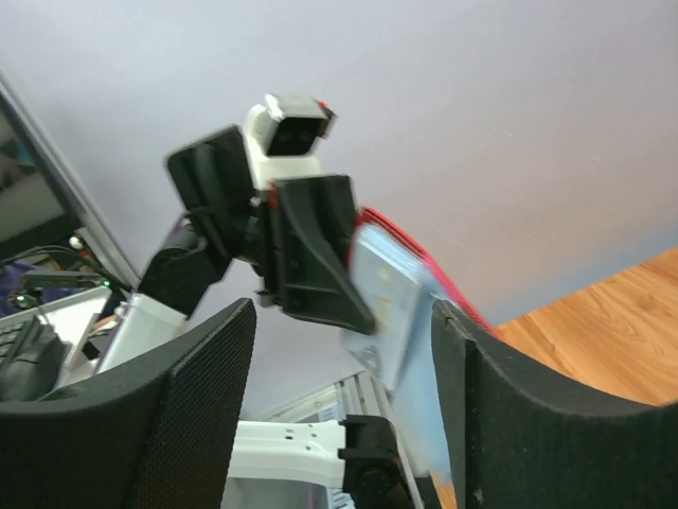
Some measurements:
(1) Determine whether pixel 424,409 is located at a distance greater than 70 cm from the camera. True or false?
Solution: False.
